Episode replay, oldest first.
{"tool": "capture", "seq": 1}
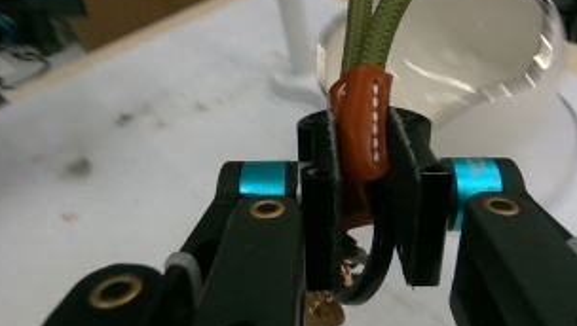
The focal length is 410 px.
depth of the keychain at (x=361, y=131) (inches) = 3.9
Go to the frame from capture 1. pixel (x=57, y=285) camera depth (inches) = 10.6
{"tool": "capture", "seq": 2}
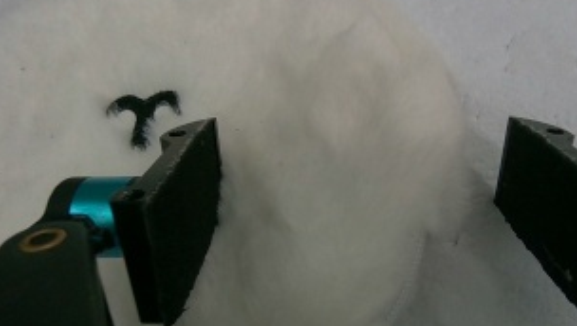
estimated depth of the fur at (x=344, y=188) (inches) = 3.8
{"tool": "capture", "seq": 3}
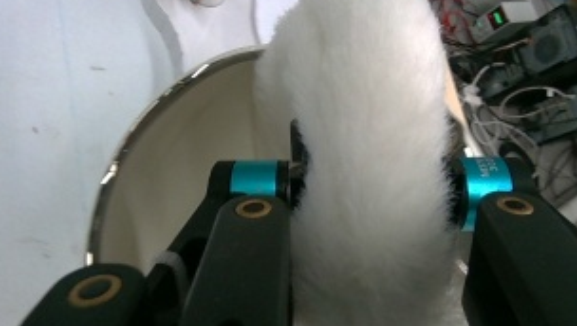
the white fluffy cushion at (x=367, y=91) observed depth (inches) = 3.5
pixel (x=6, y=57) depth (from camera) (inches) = 7.3
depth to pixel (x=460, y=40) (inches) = 57.6
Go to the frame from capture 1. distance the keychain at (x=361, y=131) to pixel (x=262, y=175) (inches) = 1.1
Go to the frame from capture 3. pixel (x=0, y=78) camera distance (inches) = 7.2
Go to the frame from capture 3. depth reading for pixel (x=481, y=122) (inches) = 53.3
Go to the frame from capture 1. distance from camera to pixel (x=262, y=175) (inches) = 3.7
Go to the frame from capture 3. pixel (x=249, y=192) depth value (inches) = 3.6
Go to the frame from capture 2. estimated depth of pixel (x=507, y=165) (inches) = 3.4
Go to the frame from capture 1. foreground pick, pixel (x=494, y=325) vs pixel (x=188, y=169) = pixel (x=494, y=325)
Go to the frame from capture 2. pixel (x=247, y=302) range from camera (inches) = 3.8
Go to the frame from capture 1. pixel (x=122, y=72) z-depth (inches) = 18.5
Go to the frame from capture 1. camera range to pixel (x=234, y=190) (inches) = 3.6
